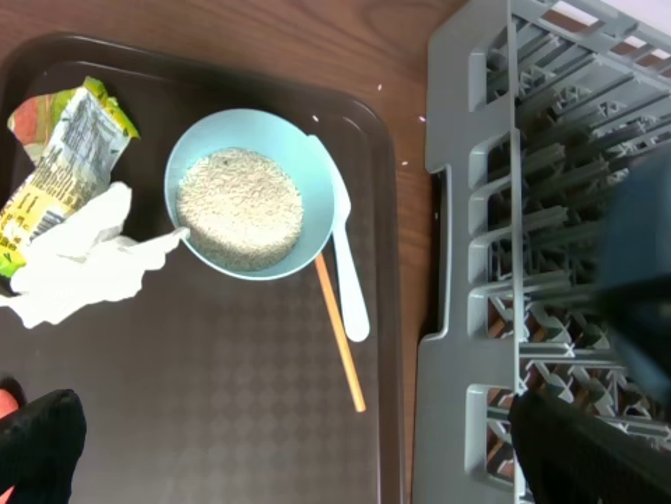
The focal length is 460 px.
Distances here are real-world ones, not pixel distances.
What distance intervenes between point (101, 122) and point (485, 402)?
0.324 meters

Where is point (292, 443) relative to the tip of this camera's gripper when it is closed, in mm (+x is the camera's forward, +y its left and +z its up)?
(232, 23, -104)

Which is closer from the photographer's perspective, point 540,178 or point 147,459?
point 147,459

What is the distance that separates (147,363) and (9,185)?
14.7cm

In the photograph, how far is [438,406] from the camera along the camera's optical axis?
1.168 ft

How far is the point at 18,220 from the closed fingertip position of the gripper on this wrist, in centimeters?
23.6

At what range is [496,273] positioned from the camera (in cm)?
36.1

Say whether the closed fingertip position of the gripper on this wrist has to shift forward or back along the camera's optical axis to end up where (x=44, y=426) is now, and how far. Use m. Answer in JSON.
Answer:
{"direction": "back", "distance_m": 0.018}

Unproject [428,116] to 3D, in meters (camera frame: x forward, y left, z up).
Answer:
(0.445, -0.088, 0.130)

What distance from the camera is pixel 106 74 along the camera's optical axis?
31.9cm

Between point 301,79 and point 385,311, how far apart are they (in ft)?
0.698

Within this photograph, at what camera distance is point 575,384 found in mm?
445

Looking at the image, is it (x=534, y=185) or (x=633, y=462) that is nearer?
(x=633, y=462)

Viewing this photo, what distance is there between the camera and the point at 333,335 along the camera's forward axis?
0.356 meters

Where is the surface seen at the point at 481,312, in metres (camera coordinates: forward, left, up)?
(0.352, -0.109, -0.046)

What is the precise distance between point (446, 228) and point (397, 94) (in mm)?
143

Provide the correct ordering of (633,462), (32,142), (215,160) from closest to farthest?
1. (633,462)
2. (32,142)
3. (215,160)

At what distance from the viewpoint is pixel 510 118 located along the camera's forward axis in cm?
35.4

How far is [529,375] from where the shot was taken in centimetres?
42.9

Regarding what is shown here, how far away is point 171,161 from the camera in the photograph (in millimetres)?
278

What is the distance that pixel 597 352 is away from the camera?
44.4 cm

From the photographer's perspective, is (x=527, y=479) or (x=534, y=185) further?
(x=534, y=185)

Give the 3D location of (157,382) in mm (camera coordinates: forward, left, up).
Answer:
(295, 120, -88)

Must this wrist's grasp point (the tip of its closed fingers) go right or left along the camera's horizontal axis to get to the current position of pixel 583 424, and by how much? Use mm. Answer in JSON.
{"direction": "right", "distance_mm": 50}

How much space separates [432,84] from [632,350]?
0.975 ft

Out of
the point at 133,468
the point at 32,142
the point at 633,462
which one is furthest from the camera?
the point at 133,468

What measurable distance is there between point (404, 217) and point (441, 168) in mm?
54
